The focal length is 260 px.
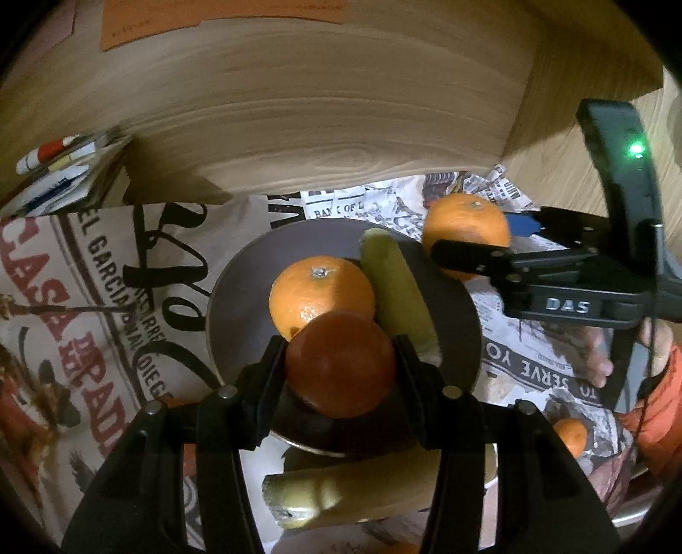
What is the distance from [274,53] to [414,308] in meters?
0.223

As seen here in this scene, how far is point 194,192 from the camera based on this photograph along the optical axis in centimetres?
21.2

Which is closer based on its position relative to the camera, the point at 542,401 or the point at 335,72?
the point at 542,401

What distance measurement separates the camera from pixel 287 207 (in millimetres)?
254

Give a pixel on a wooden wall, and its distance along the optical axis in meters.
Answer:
(320, 119), 0.216 meters

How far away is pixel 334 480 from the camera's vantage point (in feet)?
0.293

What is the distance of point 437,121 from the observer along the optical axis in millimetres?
264

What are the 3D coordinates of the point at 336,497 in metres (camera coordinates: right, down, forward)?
(-0.002, 0.093, 0.080)

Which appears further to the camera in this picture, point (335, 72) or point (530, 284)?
point (335, 72)

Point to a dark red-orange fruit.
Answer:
(341, 363)

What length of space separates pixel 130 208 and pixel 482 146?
1.393ft

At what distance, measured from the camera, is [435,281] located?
0.206m

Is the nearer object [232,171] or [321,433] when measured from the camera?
[321,433]

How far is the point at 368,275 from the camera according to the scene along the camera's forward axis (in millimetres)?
178

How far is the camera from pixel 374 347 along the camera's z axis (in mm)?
95

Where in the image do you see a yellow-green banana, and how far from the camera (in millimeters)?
(396, 290), 163 millimeters

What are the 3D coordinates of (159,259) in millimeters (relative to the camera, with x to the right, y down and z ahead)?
(-127, -11, 152)

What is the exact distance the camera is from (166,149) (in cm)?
16.9

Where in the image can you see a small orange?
(571,434)

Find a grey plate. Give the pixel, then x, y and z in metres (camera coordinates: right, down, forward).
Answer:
[238, 307], at (-0.070, 0.022, 0.168)

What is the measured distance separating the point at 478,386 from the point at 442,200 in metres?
0.136

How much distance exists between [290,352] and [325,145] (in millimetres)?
213
